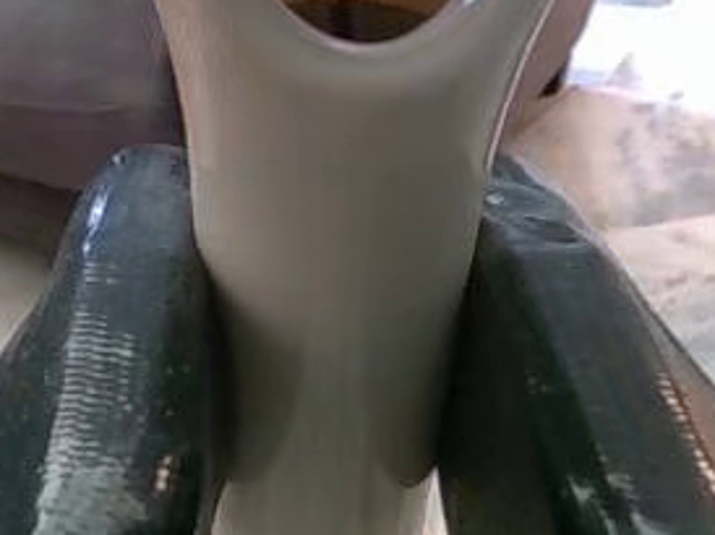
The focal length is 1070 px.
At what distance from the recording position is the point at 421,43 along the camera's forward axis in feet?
0.21

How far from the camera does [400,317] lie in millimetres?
77

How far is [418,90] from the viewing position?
64 millimetres

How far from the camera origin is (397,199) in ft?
0.23

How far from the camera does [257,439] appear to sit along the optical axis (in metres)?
0.08

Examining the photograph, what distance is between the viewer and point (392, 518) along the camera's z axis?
0.316 feet

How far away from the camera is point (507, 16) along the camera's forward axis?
6.5cm

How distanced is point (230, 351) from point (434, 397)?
1.8cm

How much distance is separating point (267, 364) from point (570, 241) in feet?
0.08

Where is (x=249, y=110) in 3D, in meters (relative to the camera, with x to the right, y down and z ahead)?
(-0.007, -0.010, 0.064)

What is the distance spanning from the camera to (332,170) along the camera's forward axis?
0.217 ft

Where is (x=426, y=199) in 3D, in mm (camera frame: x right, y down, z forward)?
(4, -5, 71)

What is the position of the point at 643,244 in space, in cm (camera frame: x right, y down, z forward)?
(35.4, -3.3, 138.8)

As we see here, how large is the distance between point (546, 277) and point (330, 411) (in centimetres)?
1.9

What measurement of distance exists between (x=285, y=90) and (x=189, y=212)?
0.75 inches

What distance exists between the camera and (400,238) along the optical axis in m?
0.07
